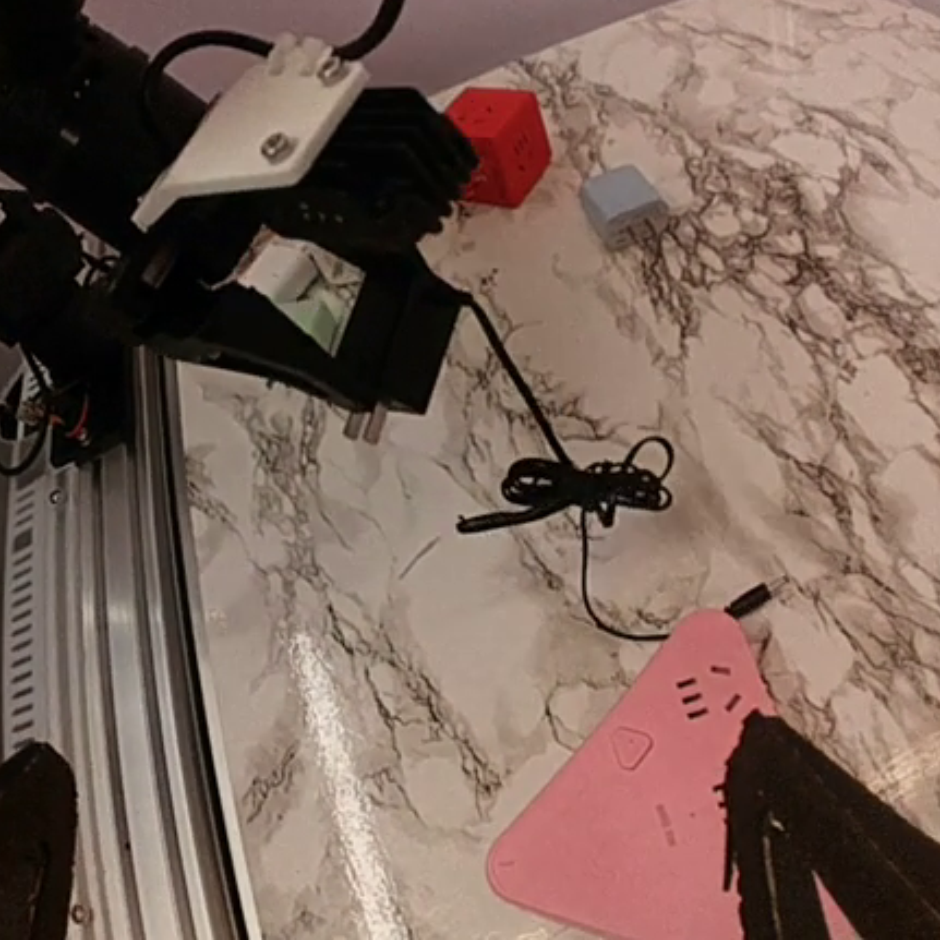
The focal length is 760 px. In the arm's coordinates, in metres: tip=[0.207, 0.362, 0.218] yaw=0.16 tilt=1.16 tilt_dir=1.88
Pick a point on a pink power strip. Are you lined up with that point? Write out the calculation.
Pink power strip: pixel (616, 853)
Going straight down, the gripper lands at: (556, 864)
Error right in the picture ≈ 0.020 m
Error up in the picture ≈ 0.001 m
Picture right, in the arm's axes = (cos(yaw), sin(yaw)) = (cos(0.16), sin(0.16)) = (0.987, 0.159)
Picture up, in the arm's axes = (-sin(yaw), cos(yaw)) = (-0.159, 0.987)
Move = error right · picture right + error up · picture up = 0.020 · (0.987, 0.159) + 0.001 · (-0.159, 0.987) = (0.020, 0.004) m
Goal = tip + move = (0.207, 0.362) + (0.020, 0.004) = (0.227, 0.366) m
Distance to move = √(0.020² + 0.004²) = 0.02040 m
Lined up (within 0.02 m)? 0.02040 ≥ 0.02, so no
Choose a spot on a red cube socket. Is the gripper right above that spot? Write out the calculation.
Red cube socket: pixel (500, 121)
Going straight down, the gripper lands at: (556, 864)
Error right in the picture ≈ 0.030 m, ignoring height (the point only appears left of the landing spot because of the viewpoint)
Error up in the picture ≈ 0.412 m
Picture right, in the arm's axes = (cos(yaw), sin(yaw)) = (cos(0.16), sin(0.16)) = (0.987, 0.159)
Picture up, in the arm's axes = (-sin(yaw), cos(yaw)) = (-0.159, 0.987)
Move = error right · picture right + error up · picture up = 0.030 · (0.987, 0.159) + 0.412 · (-0.159, 0.987) = (-0.036, 0.411) m
Goal = tip + move = (0.207, 0.362) + (-0.036, 0.411) = (0.171, 0.773) m
Distance to move = √((-0.036)² + 0.411²) = 0.413 m
Lined up (within 0.02 m)? 0.413 ≥ 0.02, so no
